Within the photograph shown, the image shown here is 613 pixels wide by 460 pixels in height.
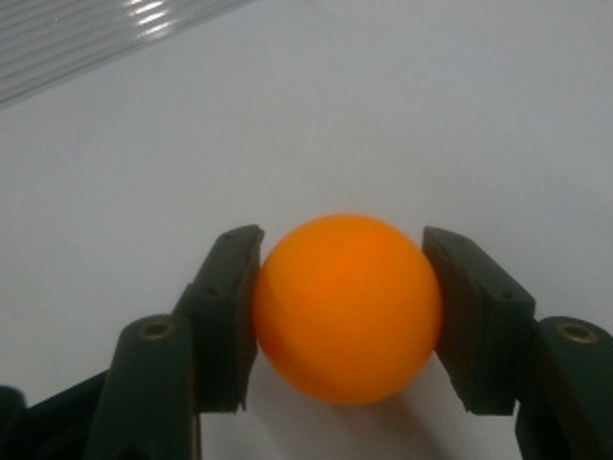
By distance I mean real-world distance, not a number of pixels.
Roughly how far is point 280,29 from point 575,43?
0.457 feet

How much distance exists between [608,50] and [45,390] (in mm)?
258

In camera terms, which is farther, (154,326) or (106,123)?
(106,123)

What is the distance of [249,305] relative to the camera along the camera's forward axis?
8.0 centimetres

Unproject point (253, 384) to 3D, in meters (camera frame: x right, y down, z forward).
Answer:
(-0.014, 0.041, 0.111)

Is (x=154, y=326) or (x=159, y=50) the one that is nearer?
(x=154, y=326)

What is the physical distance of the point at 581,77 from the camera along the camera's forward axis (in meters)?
0.182

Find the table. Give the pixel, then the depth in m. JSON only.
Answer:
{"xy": [474, 115], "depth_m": 0.171}

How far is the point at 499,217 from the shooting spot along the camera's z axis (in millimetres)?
145

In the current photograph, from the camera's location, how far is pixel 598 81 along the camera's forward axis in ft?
0.590

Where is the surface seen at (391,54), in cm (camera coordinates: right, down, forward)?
(3.9, -8.1, 19.3)

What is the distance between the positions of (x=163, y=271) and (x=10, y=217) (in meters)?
0.065

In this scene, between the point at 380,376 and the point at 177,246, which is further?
the point at 177,246

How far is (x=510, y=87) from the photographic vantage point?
0.179 metres

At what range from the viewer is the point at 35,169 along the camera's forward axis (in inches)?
6.37

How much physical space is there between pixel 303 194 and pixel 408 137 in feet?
0.164

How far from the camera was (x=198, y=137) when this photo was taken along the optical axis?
0.553 ft

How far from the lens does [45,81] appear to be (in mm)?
188
